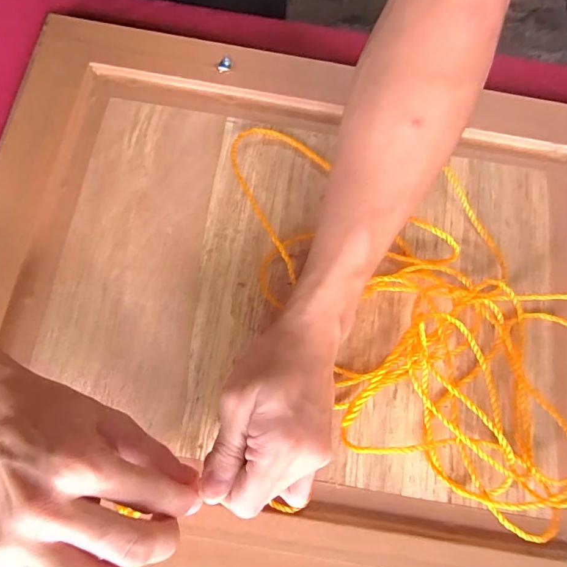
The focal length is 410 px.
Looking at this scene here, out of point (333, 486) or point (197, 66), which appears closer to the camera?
point (333, 486)

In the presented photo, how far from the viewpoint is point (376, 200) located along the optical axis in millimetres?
247

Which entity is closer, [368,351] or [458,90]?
[458,90]

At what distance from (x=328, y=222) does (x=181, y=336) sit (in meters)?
0.127

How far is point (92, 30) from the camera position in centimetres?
35.1

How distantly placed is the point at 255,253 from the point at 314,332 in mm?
96

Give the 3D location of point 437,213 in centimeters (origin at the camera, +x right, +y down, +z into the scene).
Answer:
(12.1, -5.4, 34.7)

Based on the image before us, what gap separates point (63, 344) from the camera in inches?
10.71

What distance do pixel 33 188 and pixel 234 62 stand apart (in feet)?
0.630

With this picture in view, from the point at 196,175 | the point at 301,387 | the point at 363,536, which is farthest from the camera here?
the point at 196,175

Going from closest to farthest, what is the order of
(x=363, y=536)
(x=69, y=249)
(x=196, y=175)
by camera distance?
1. (x=363, y=536)
2. (x=69, y=249)
3. (x=196, y=175)

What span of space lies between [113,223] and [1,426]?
0.557 ft

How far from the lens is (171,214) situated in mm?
316

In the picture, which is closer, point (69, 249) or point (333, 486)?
point (333, 486)

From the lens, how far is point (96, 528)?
0.163 m

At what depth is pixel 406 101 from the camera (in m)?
0.246

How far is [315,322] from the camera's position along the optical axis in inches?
9.63

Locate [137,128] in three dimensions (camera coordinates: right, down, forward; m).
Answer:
(-0.120, -0.123, 0.336)

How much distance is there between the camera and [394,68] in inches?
9.83

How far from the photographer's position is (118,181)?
31.9cm

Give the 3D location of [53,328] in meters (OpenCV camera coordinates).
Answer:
(-0.162, 0.033, 0.275)

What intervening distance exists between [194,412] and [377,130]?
0.210m
